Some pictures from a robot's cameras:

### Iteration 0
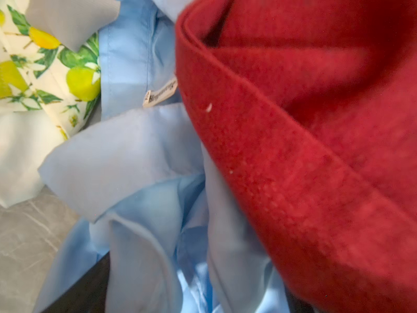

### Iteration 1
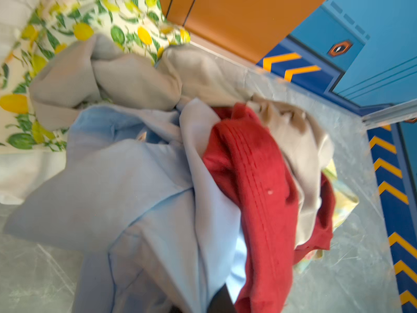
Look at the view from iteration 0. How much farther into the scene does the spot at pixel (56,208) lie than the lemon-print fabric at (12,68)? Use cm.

2 centimeters

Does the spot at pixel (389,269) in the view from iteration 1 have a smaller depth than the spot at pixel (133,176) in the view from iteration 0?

nope

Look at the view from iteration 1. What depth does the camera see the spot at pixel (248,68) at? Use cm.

41 centimeters

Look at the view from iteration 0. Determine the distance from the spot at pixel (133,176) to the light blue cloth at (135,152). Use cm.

1 centimeter

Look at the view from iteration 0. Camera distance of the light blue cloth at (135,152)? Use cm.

8 centimeters

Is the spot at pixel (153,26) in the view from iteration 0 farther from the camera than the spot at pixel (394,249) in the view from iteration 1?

nope

